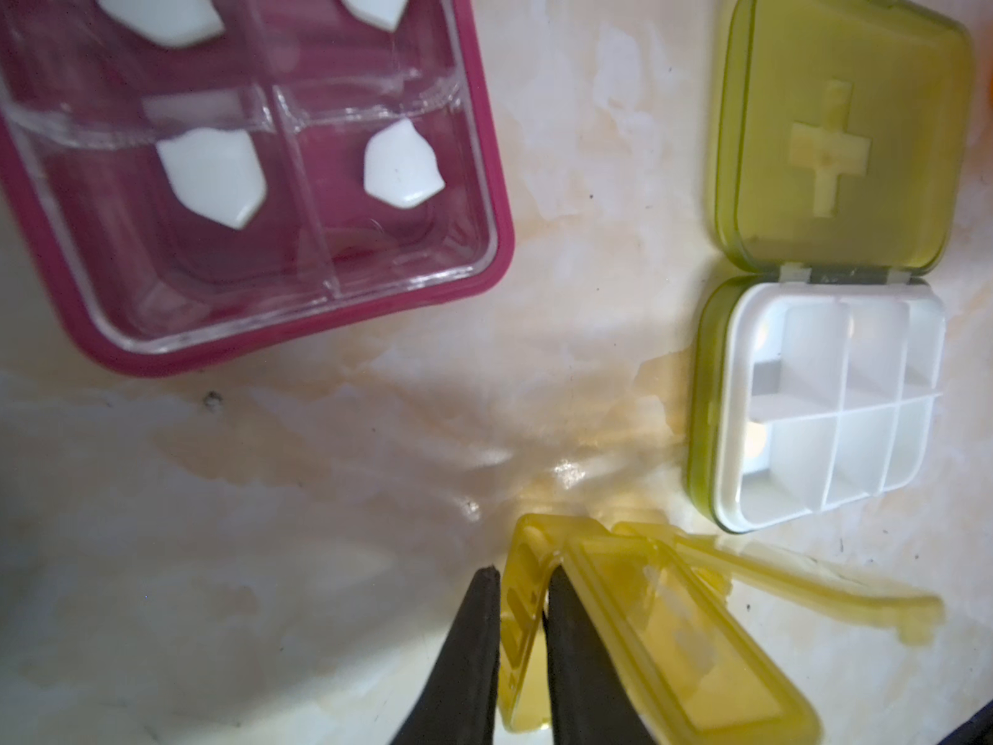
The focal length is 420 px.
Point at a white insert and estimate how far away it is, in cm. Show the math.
Position in the image: (831, 392)
Edges: (818, 511), (840, 285)
Size in the image = sqrt((840 - 818)^2 + (511 - 285)^2) = 227 px
Physical size ≈ 6.3 cm
Depth = focal length * physical size / size in the image = 420 * 6.3 / 227 = 11.7 cm
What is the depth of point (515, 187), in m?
0.09
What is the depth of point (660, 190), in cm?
10.7
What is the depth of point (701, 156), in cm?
11.0
